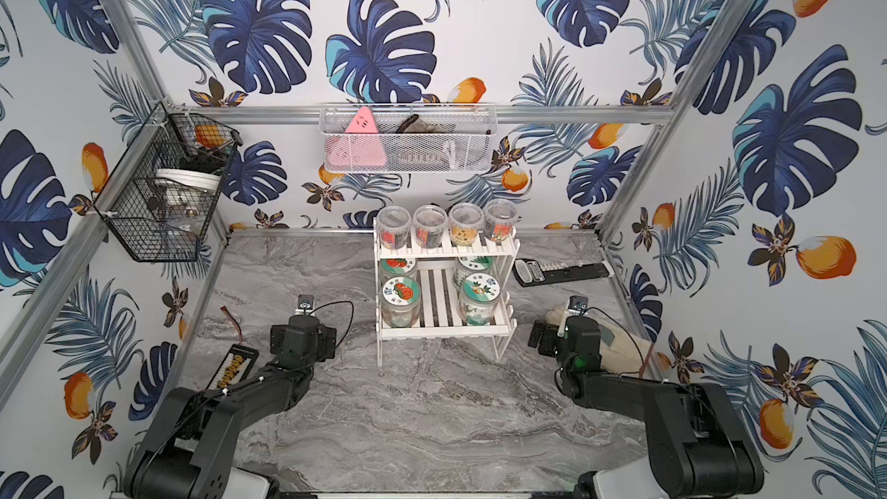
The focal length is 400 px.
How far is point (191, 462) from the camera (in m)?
0.441
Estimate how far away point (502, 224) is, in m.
0.790
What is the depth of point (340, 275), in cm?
113.4
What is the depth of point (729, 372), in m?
0.807
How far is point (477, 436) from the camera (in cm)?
86.3
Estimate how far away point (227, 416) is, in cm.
46.3
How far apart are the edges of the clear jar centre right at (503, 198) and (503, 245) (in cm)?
9.5
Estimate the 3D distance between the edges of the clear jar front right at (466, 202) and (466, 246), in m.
0.090
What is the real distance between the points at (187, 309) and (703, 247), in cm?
126.3
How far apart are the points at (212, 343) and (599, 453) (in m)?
0.920
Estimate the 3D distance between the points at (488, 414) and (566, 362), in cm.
23.5
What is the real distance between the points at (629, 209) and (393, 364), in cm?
80.3
